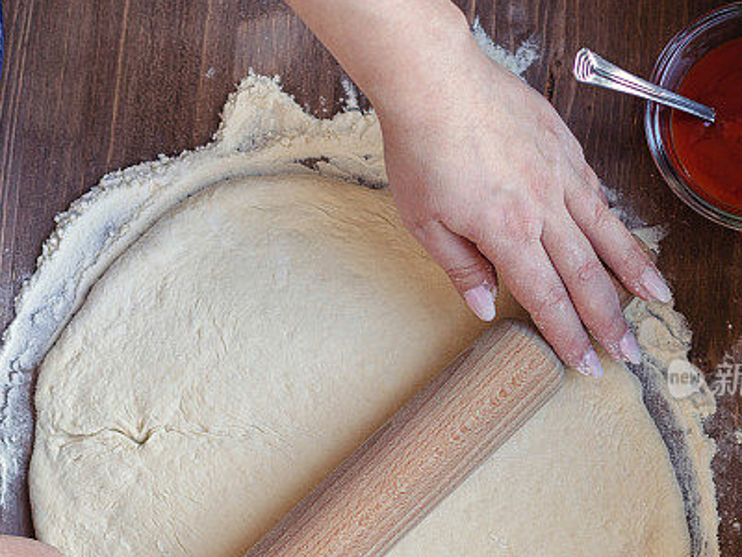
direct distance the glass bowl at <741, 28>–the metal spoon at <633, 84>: 6.8 centimeters
